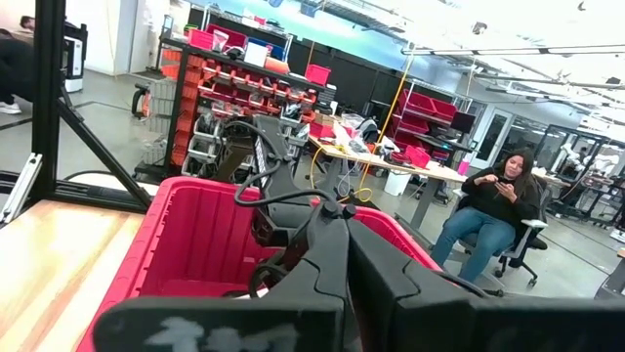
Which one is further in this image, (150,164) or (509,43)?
(509,43)

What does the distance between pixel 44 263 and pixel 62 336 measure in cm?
17.4

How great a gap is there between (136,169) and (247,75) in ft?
4.291

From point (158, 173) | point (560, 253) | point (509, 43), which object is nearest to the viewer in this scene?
point (158, 173)

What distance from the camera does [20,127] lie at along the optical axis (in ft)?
9.542

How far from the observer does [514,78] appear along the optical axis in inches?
196.46

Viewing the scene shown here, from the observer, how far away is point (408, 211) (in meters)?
3.754

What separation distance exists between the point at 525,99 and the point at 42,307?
6243 mm

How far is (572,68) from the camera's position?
15.465ft

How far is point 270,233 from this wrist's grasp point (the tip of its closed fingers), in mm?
242

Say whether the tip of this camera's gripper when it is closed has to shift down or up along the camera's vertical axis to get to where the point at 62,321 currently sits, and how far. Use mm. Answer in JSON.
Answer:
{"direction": "down", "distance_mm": 190}

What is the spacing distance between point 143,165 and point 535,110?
5713 mm

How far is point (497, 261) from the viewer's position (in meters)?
3.010

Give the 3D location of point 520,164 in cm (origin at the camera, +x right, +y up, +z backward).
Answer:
(161.6, 10.0, -243.5)

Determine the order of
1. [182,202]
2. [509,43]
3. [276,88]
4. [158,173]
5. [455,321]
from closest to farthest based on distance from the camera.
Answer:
[455,321] → [182,202] → [276,88] → [158,173] → [509,43]

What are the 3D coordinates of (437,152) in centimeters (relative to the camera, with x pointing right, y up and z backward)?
(160.5, 33.1, -406.6)

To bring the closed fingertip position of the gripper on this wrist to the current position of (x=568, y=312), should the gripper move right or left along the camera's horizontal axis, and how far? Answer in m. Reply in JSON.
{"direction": "right", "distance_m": 0.017}

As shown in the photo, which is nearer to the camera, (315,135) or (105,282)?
(105,282)

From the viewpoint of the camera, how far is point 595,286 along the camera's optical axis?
3295 millimetres

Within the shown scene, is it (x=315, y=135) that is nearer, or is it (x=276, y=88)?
(x=276, y=88)

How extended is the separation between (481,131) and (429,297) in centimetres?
599.3

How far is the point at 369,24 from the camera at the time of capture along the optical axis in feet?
16.817

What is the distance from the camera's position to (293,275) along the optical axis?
0.065m

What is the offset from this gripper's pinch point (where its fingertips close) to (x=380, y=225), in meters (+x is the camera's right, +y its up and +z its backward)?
(0.121, -0.076, -0.515)

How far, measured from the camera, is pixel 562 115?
501.3 centimetres

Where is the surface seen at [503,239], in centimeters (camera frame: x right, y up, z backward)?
(141.2, -45.8, -232.8)

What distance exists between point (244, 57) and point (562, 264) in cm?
409.4
